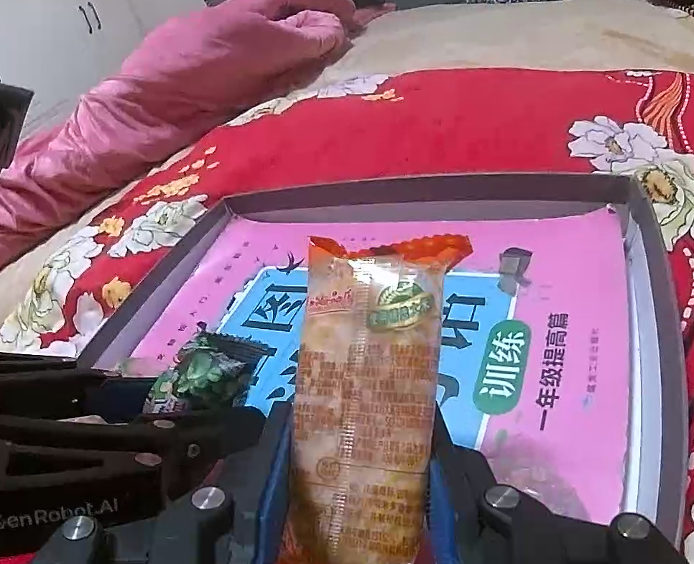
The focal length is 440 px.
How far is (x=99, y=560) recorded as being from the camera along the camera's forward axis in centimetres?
5.6

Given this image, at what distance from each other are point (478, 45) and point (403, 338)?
80.3cm

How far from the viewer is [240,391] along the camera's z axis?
0.510 feet

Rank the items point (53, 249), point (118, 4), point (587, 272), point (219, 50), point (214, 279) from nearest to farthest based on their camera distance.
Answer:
1. point (587, 272)
2. point (214, 279)
3. point (53, 249)
4. point (219, 50)
5. point (118, 4)

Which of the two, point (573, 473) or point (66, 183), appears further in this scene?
point (66, 183)

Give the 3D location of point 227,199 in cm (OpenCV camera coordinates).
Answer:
(-9.8, -6.8, 34.8)

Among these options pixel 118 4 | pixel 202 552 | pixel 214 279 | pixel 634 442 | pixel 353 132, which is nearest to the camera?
pixel 202 552

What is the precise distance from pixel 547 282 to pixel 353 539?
164mm

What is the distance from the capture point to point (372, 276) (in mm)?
109

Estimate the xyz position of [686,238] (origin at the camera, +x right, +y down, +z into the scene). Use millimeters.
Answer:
(189, -26, 192)

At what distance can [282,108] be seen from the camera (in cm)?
62.6

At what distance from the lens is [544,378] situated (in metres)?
0.167

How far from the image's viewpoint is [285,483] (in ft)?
0.300

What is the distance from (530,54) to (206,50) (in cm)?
56.2

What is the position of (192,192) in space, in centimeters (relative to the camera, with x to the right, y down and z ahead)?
(-16.5, -9.6, 44.6)

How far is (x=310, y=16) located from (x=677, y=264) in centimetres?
114.8

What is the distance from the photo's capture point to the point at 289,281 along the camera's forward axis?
0.279m

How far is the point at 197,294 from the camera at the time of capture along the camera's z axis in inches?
11.78

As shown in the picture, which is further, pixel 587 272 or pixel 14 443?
pixel 587 272

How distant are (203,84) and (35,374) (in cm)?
72.2

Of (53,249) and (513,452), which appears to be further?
(53,249)

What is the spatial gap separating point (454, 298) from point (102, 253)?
345mm

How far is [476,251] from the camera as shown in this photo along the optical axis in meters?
0.242
